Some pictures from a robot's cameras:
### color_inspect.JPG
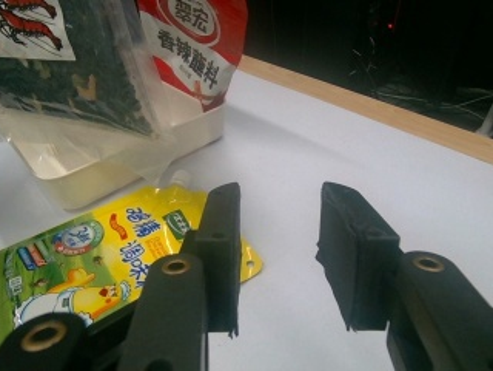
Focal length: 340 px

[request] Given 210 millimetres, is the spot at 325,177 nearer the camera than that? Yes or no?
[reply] no
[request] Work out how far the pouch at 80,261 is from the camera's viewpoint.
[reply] 278 millimetres
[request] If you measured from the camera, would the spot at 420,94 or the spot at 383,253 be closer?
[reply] the spot at 383,253
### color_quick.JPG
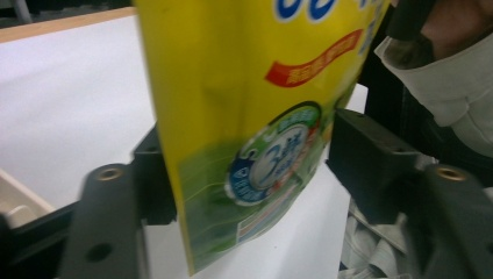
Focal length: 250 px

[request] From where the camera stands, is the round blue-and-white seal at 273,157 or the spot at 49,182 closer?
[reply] the round blue-and-white seal at 273,157
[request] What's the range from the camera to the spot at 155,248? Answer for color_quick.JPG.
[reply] 185 millimetres
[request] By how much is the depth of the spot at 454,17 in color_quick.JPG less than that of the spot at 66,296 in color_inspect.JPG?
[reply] 43 millimetres
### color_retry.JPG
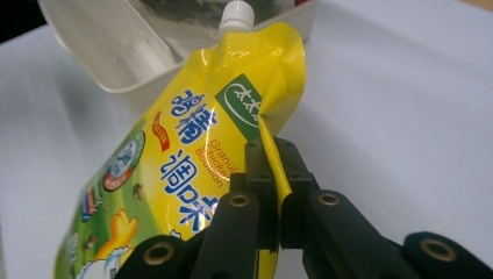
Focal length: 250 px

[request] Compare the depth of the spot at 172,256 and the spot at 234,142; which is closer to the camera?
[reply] the spot at 172,256
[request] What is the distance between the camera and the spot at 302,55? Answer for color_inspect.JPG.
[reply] 1621 millimetres
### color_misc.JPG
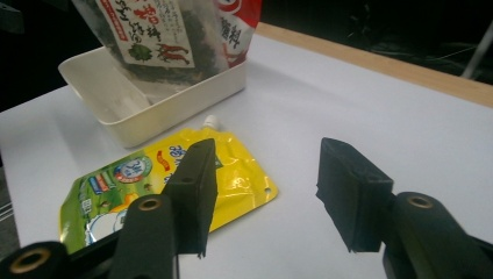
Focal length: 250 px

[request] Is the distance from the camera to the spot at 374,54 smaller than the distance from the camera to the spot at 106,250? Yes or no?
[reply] no
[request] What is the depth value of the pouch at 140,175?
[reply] 280 millimetres
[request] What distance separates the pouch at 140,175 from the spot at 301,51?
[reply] 372 millimetres
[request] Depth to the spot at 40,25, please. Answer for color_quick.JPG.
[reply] 453 millimetres
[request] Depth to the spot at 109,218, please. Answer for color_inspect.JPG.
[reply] 316 millimetres
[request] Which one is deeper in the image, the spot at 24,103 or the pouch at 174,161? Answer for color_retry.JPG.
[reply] the spot at 24,103
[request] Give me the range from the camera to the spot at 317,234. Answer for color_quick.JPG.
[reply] 229 millimetres
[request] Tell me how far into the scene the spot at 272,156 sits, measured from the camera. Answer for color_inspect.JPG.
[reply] 405 millimetres
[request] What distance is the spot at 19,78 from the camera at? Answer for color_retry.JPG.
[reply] 303 millimetres
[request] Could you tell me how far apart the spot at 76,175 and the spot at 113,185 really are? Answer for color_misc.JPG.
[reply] 86 millimetres
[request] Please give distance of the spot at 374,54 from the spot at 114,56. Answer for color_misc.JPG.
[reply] 450 millimetres
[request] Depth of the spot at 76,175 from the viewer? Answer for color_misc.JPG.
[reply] 316 millimetres
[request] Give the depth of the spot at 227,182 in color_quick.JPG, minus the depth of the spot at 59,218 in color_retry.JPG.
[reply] -118 millimetres
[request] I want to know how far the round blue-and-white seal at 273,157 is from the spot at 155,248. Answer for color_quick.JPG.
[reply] 146 millimetres
